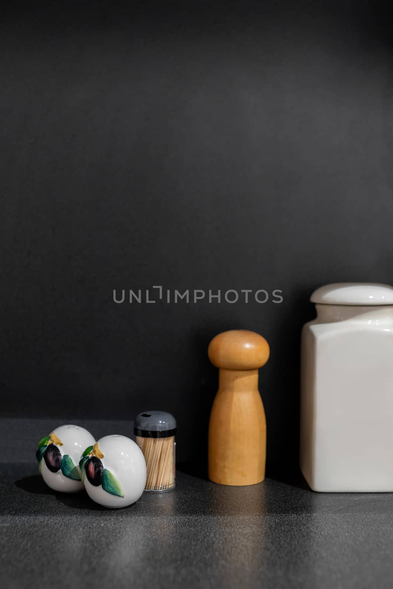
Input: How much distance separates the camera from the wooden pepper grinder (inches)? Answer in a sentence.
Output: That's 33 inches.
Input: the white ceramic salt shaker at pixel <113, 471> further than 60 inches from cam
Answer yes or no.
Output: no
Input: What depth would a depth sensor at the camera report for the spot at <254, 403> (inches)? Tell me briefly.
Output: Around 33 inches.
